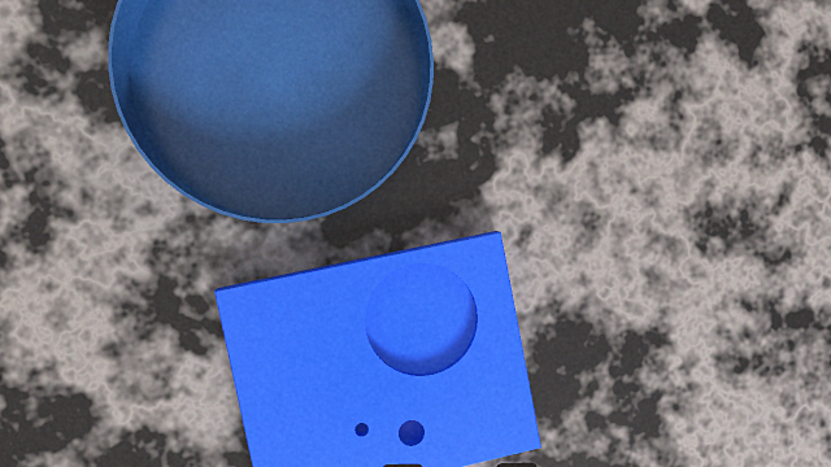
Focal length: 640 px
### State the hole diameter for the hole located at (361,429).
~5 mm

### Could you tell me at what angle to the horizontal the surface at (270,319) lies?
~0 deg

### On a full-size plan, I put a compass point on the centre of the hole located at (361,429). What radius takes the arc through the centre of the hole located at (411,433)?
~19 mm

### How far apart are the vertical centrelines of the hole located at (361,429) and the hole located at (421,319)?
~47 mm

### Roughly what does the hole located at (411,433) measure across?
~10 mm

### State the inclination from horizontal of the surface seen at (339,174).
~0 deg

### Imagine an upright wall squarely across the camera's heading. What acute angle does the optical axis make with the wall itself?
~7 deg

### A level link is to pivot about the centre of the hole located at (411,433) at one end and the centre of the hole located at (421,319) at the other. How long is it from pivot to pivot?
~43 mm

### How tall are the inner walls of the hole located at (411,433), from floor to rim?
~6 mm

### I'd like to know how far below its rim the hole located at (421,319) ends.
~4 mm

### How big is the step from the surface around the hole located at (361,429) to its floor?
~5 mm

